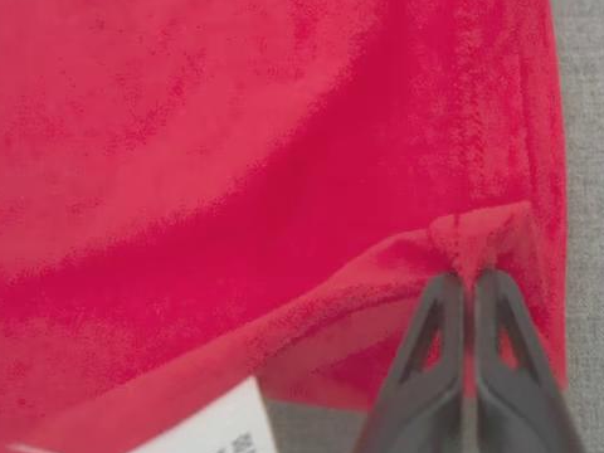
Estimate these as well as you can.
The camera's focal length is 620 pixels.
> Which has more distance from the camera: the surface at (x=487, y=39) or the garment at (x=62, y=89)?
The garment at (x=62, y=89).
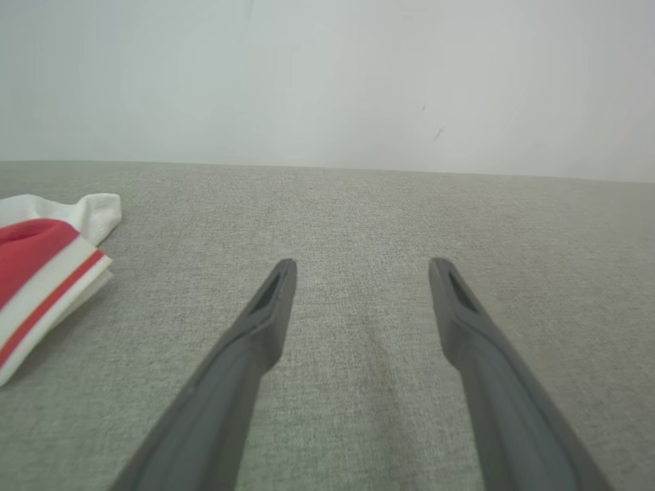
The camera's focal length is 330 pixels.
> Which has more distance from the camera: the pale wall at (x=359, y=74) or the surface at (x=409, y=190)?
The pale wall at (x=359, y=74).
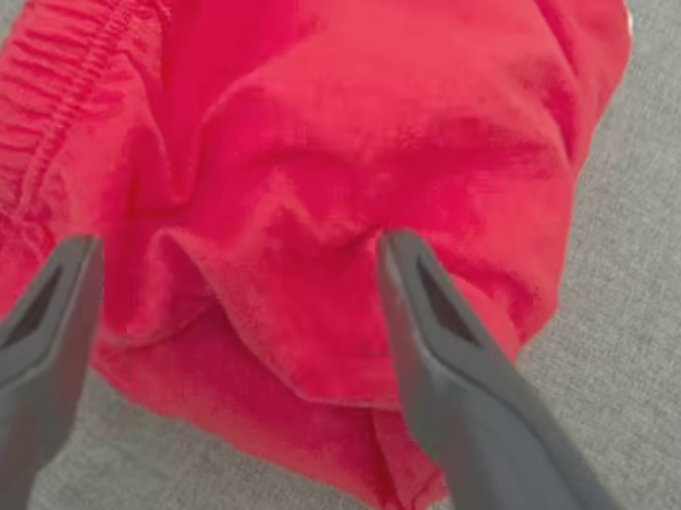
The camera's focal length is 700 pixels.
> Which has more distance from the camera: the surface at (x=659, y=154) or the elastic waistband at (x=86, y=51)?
The surface at (x=659, y=154).
